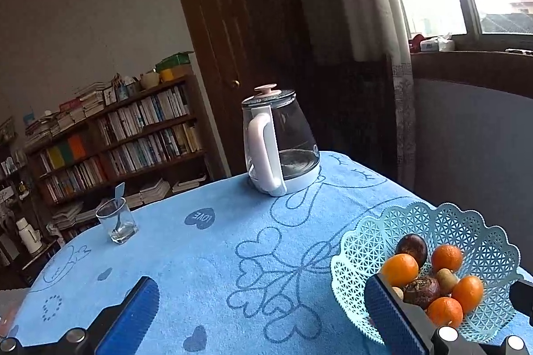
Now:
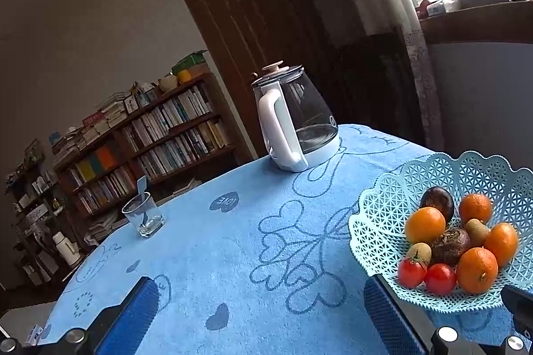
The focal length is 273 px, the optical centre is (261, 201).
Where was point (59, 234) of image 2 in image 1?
[23, 220]
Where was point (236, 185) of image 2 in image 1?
[212, 201]
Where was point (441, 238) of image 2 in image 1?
[414, 285]
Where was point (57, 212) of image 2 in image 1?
[22, 196]
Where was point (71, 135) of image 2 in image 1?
[46, 119]
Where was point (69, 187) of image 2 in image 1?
[37, 171]
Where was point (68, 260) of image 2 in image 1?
[29, 248]
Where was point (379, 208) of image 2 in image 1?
[357, 249]
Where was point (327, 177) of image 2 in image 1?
[305, 207]
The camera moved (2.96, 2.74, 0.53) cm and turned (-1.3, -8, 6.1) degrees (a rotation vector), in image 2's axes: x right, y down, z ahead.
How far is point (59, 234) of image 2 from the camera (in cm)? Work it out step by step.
Match in image 1: (23, 220)
Lens distortion: too large to triangulate
Estimated depth ≈ 154.1 cm
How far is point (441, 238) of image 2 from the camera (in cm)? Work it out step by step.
Match in image 1: (414, 285)
Lens distortion: too large to triangulate
Estimated depth ≈ 20.6 cm
